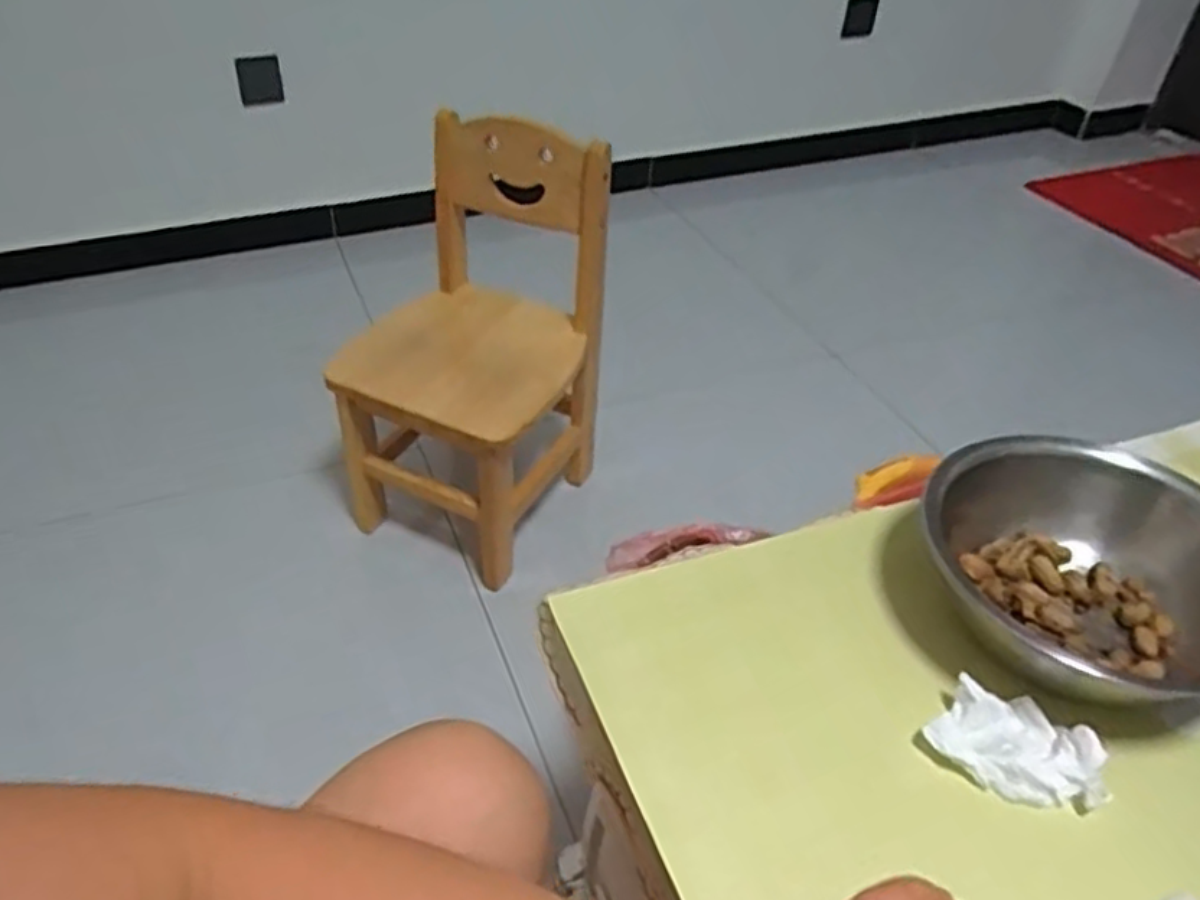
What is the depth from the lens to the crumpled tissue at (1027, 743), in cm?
46.3
